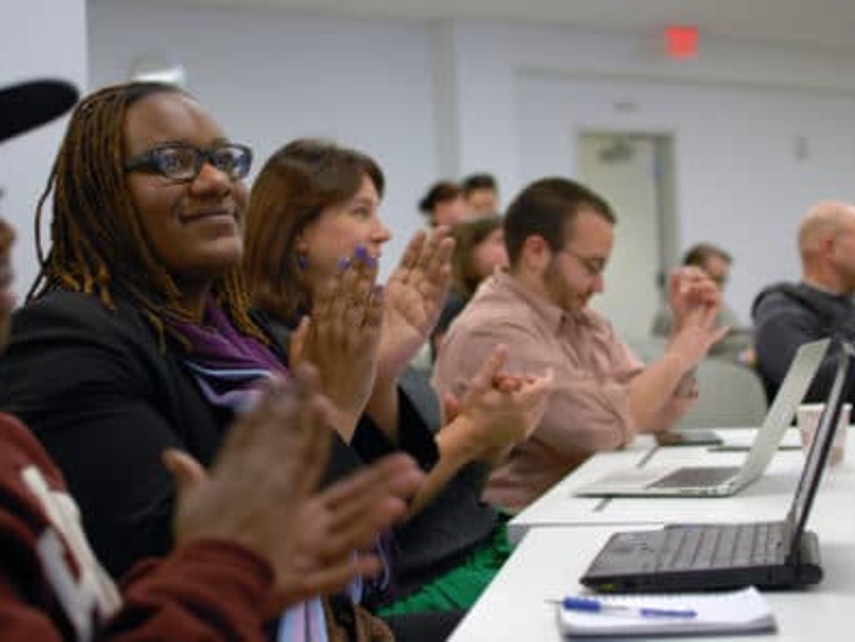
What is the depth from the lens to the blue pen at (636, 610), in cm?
117.1
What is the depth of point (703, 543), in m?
1.33
